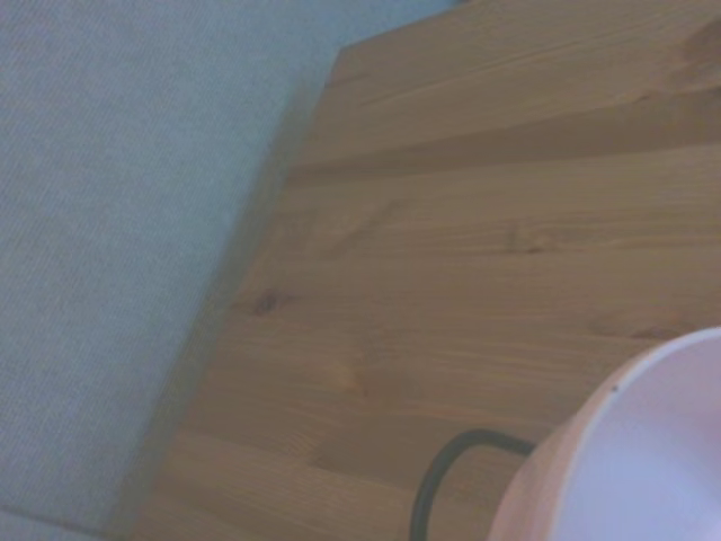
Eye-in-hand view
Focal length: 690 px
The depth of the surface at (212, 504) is 451 millimetres.
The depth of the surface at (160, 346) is 603 millimetres.
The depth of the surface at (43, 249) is 536 millimetres.
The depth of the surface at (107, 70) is 577 millimetres.
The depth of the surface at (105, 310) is 569 millimetres.
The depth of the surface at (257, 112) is 687 millimetres.
